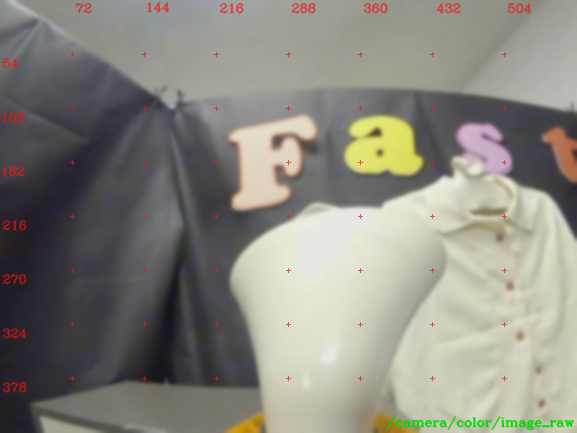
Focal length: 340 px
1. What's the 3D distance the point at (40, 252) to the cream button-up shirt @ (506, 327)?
803 mm.
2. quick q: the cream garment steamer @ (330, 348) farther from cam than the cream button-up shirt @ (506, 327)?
No.
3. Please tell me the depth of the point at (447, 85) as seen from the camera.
2238 mm.
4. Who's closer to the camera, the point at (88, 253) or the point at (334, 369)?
The point at (334, 369).
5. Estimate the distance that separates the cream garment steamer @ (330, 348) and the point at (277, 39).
2188 mm.
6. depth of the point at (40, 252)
500 mm.
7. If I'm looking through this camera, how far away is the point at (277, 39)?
1840 mm.
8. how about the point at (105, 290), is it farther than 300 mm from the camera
Yes.
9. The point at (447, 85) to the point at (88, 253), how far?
2609 mm.
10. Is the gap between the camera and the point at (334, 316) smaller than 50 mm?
No.
